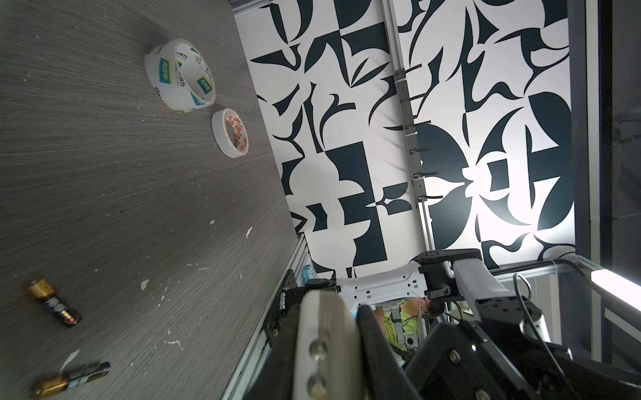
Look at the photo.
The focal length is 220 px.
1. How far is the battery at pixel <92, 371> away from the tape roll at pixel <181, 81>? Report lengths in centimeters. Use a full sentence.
The direct distance between the battery at pixel <92, 371> and the tape roll at pixel <181, 81> works out to 30.8 centimeters.
